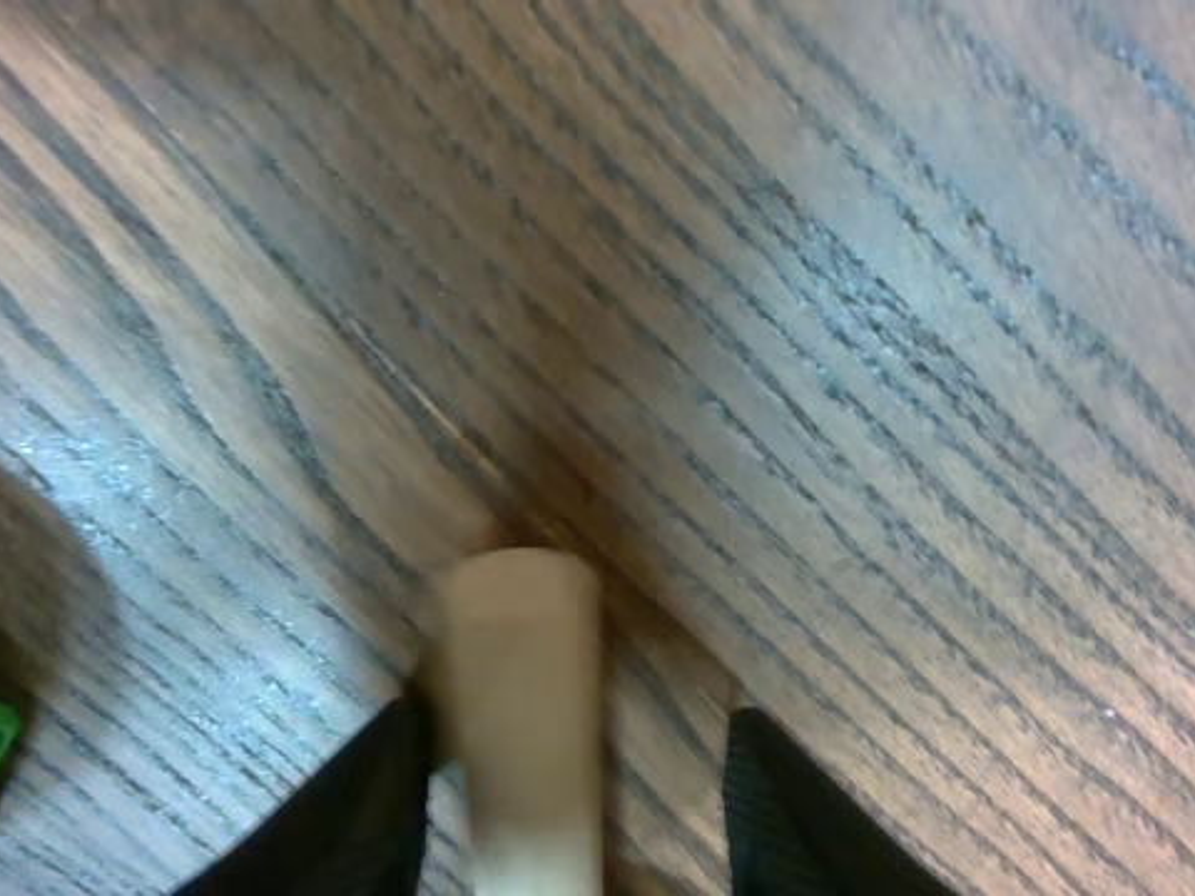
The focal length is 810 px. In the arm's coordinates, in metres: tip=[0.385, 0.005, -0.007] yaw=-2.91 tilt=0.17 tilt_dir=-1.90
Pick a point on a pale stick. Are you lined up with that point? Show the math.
Pale stick: pixel (521, 673)
Going straight down, the gripper lands at: (572, 736)
Offset right in the image ≈ -0.006 m
Offset up in the image ≈ 0.011 m
Image right, in the arm's axes = (cos(yaw), sin(yaw)) = (cos(-2.91), sin(-2.91)) = (-0.973, -0.230)
Image up, in the arm's axes = (-sin(yaw), cos(yaw)) = (0.230, -0.973)
Move = offset right × image right + offset up × image up = -0.006 × (-0.973, -0.230) + 0.011 × (0.230, -0.973) = (0.008, -0.009) m
Target = tip + move = (0.385, 0.005) + (0.008, -0.009) = (0.393, -0.004) m
Length of the move = √(0.008² + (-0.009)²) = 0.012 m
Lined up (within 0.02 m)? 0.012 < 0.02, so yes
